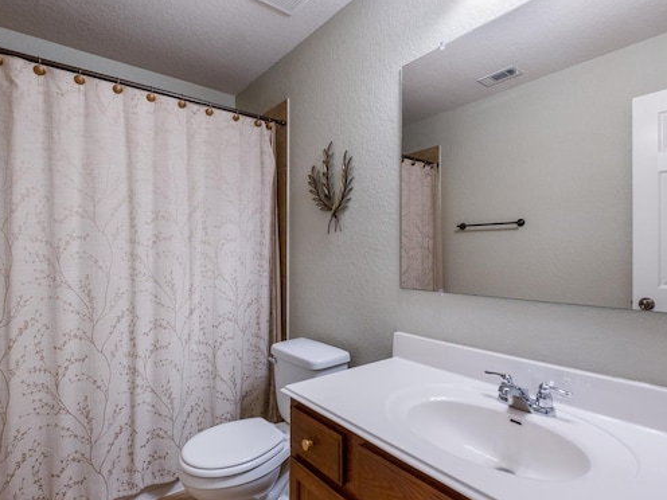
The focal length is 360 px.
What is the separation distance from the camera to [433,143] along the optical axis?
133 cm

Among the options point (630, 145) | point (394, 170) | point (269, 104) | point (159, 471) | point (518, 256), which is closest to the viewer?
point (630, 145)

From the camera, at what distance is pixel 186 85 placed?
2.48m

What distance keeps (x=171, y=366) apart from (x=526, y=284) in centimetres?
161

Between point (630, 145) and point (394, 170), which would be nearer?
point (630, 145)

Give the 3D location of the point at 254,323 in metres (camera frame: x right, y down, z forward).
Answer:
(-0.45, 0.42, 2.05)

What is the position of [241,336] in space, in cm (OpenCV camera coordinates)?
(-51, 49, 200)

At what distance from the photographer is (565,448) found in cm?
79

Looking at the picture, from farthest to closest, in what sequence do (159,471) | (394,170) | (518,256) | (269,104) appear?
(269,104) → (159,471) → (394,170) → (518,256)

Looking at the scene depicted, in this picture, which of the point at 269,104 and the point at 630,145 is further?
the point at 269,104

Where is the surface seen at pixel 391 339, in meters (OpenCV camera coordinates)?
(0.24, 0.36, 1.45)

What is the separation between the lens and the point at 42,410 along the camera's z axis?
1479 millimetres

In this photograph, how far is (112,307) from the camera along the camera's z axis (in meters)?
1.62

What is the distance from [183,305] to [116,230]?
465 millimetres

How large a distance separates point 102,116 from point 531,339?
192cm

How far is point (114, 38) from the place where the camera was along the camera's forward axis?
6.45ft

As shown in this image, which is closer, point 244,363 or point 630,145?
point 630,145

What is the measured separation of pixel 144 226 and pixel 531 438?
171 centimetres

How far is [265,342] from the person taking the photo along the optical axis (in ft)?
6.86

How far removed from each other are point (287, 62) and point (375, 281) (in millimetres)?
1411

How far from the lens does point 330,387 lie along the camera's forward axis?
1044 millimetres

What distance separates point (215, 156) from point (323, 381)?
137 cm

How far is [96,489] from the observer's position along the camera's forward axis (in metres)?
1.58
